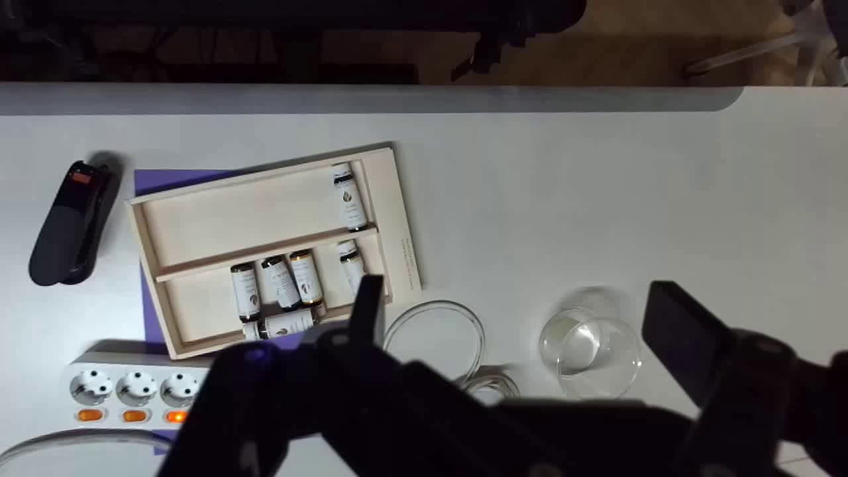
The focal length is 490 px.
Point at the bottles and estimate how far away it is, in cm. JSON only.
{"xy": [350, 203], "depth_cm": 55.4}
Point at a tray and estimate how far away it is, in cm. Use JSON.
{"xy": [396, 226], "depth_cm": 56.9}
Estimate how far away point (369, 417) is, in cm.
9.7
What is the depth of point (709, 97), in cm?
67.5
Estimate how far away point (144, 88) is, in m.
0.514
